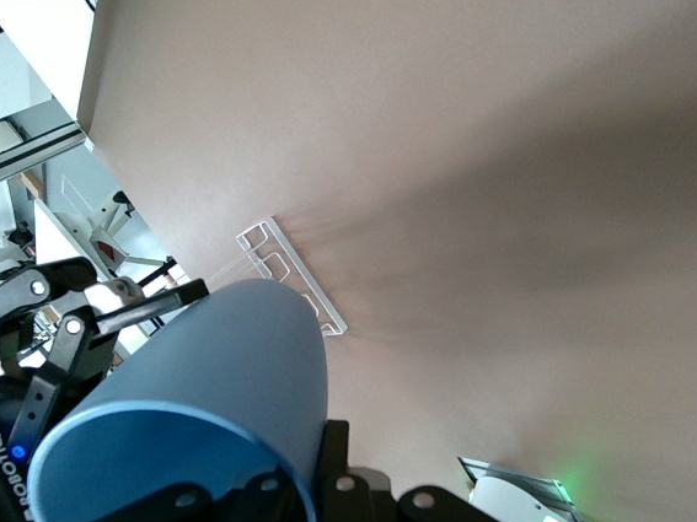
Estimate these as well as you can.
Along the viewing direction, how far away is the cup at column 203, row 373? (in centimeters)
11.9 centimeters
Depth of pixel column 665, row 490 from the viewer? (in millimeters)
547 millimeters
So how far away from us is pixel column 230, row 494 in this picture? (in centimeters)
11.9 centimeters
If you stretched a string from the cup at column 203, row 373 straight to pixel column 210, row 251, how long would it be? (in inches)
37.9 inches
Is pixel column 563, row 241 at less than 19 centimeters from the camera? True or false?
false
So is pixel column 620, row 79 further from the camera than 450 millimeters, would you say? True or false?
false
